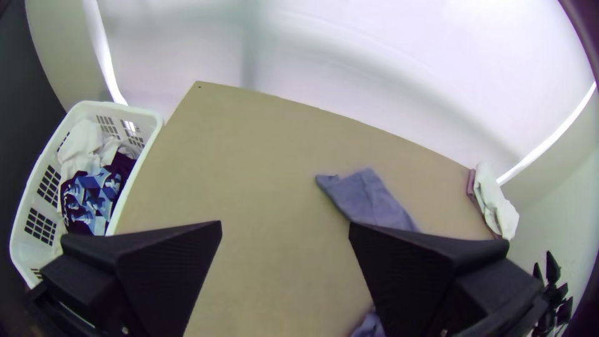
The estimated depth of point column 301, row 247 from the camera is 36.2 cm.
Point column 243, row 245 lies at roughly 34.5 cm from the camera.
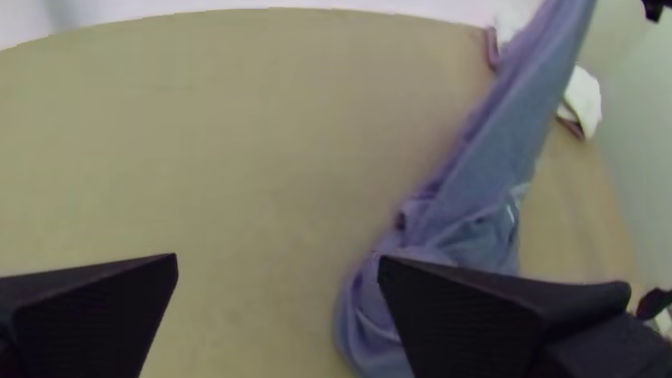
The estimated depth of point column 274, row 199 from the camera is 34.8 cm.
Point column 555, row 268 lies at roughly 44.2 cm from the camera.
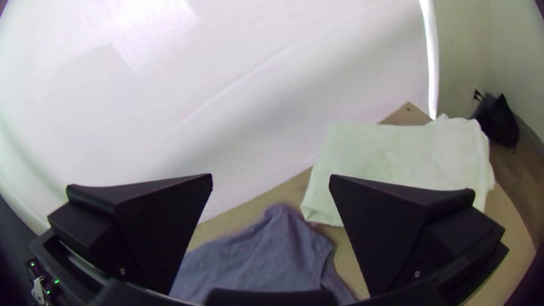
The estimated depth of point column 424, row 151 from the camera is 23.7 cm.
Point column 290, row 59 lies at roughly 37.1 cm from the camera.
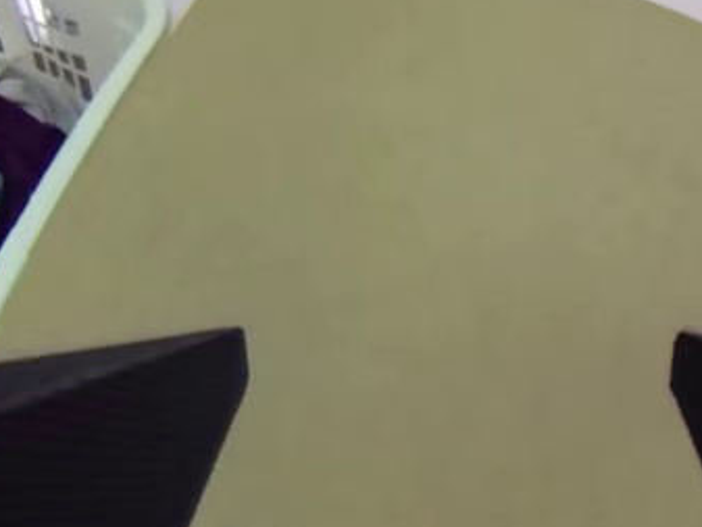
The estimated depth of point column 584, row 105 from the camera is 45.2 cm.
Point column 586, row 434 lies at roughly 36.6 cm from the camera.
